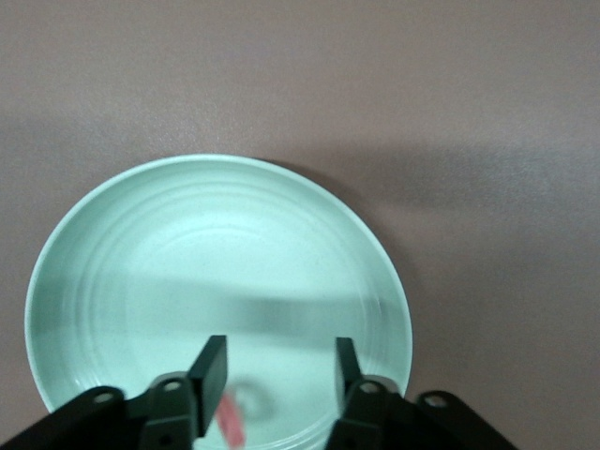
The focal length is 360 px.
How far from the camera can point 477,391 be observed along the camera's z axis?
218 mm

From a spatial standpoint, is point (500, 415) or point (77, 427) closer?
point (77, 427)

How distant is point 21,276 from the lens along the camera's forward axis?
21.1 cm

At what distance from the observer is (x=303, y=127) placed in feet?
0.63

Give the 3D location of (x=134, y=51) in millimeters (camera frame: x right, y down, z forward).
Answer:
(-87, -92, 187)

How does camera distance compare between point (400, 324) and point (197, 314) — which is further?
point (197, 314)

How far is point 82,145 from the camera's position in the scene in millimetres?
196

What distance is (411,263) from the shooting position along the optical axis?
0.20 meters

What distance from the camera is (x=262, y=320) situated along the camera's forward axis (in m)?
0.21

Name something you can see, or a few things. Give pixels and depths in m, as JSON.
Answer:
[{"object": "small red letter", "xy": [232, 418], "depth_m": 0.217}]

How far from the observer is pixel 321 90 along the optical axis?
0.616 feet

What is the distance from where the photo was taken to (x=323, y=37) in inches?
7.21

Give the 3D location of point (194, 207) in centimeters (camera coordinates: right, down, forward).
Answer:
(-5.7, -1.1, 19.1)

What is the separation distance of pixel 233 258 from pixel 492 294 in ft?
0.48

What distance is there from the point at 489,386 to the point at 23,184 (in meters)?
0.29

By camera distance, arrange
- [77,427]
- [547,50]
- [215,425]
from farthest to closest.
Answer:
[215,425], [547,50], [77,427]

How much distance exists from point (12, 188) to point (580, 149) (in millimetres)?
310

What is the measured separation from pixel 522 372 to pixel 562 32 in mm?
187
